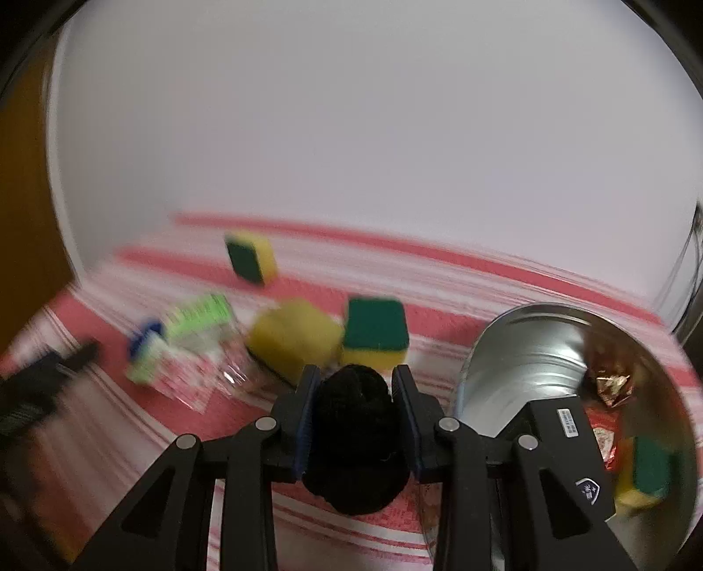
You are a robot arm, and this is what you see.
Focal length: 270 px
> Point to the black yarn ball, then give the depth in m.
(x=354, y=439), 0.09 m
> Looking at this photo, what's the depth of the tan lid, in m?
No tan lid in view, so I can't say.
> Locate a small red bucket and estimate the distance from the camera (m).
I can't see the small red bucket here.
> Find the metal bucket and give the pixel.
(x=527, y=352)
